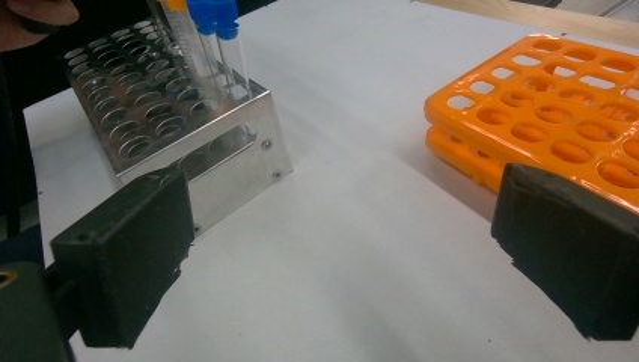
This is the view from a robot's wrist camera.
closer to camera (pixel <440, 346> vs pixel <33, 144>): Pixel <440, 346>
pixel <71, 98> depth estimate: 0.415 m
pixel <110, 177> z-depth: 0.295 m
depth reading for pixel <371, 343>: 0.166 m
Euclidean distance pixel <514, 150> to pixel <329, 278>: 0.125 m
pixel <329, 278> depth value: 0.194 m
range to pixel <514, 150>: 0.175 m
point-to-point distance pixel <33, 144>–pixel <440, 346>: 0.437 m
